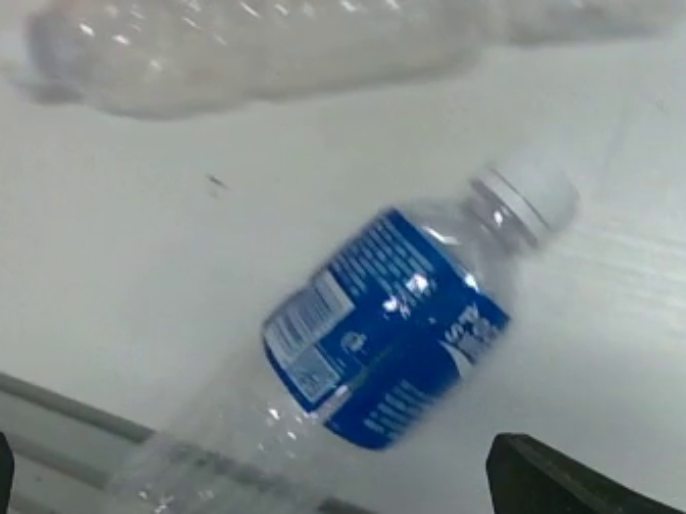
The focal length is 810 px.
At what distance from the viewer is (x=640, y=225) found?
30.3cm

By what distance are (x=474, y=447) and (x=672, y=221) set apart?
0.11 metres

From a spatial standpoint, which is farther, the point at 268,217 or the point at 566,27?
the point at 268,217

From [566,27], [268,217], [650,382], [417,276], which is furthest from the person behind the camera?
[268,217]

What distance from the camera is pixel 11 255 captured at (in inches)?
15.46

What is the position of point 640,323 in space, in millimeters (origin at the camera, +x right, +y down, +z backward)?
(106, 25, -300)

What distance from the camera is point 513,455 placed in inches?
5.38

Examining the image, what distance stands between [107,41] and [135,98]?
3.7 centimetres

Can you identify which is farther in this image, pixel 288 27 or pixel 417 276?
pixel 288 27

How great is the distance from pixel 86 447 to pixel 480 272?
201 mm

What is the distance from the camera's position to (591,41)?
12.43 inches

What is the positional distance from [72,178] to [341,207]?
0.14 m

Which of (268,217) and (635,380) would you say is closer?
(635,380)

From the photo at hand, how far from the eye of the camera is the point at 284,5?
1.068ft

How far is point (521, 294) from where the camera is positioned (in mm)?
314

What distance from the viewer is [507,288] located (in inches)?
12.43

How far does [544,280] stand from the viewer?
312 millimetres

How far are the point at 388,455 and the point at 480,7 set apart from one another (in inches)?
7.13

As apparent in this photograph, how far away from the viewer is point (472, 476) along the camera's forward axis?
312 mm

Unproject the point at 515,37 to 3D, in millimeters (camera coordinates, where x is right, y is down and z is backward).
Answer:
(65, -83, -324)

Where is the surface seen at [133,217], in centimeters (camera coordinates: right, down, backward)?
(-9.8, -1.8, -37.2)

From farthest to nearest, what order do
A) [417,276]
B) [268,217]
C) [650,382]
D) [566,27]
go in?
[268,217] > [566,27] > [650,382] > [417,276]

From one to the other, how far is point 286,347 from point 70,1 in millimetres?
181
